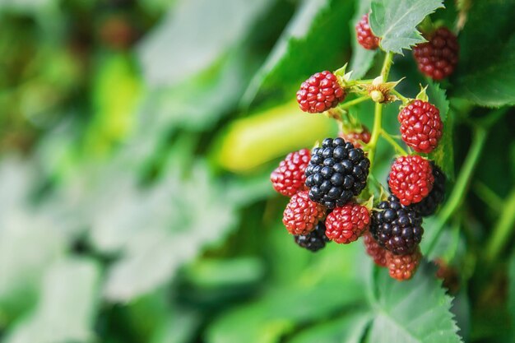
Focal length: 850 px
Depth reading at the berry stalk at pixel <378, 111>?
Maybe 280mm.
Camera-to-dark purple blackberry at pixel <336, 173> range?
Maybe 264mm.
Distance of the berry stalk at pixel <378, 111> relative to the berry cluster at pixel <350, 164>?
It's about 23mm.
I'd like the distance from the camera to the berry stem at pixel <459, 184>.
It's roughly 328mm from the lens.
